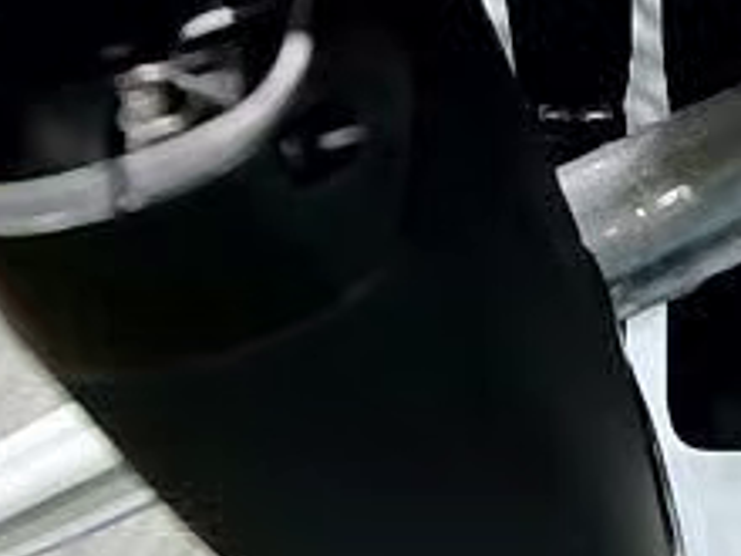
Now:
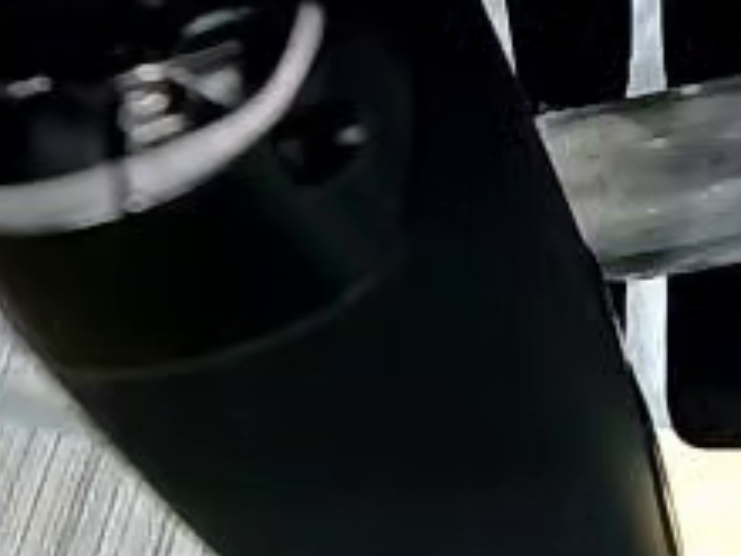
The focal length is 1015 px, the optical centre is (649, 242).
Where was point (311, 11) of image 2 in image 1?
on the gripper
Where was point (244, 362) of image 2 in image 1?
on the gripper
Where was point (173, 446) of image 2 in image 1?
on the gripper
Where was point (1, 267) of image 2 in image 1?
on the gripper
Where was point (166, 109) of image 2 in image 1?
on the gripper
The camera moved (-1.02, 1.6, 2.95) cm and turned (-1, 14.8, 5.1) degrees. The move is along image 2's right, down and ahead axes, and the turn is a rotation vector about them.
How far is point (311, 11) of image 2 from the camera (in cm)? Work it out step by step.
Match in image 1: it moves with the camera, so can't triangulate
Depth: about 5.8 cm
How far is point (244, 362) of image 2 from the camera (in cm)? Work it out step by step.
Match in image 1: it moves with the camera, so can't triangulate
Depth: about 6.0 cm
